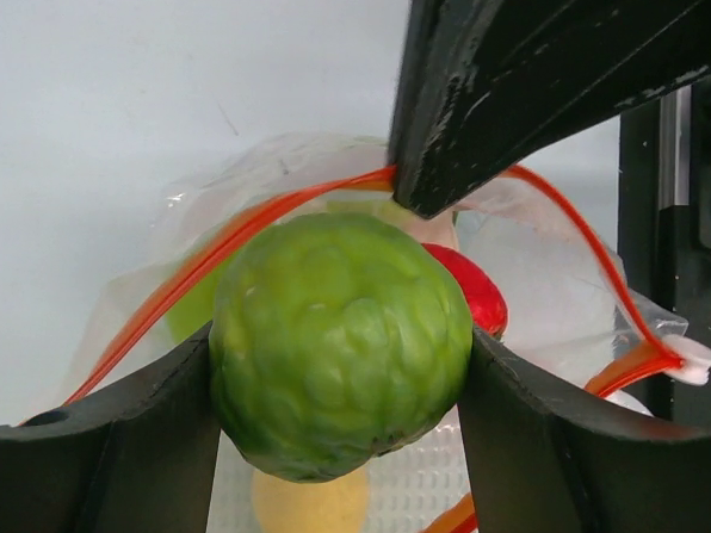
**In this picture, how far from the camera is the spot at pixel <140, 522>, in metres?**
Its depth is about 0.077 m.

**How much distance separates the camera from the spot at pixel <389, 301>, in metres?**
Close to 0.105 m.

**Is it the case that the spot at pixel <67, 274> lies farther from the camera than the spot at pixel <495, 365>? Return a boolean.**
True

**I want to know how far the spot at pixel <338, 233> is from the camera. Report lengths in metres.**
The depth is 0.115 m.

**I want to know how far the spot at pixel <495, 495> is from the camera. Report lengths in metres.**
About 0.103 m.

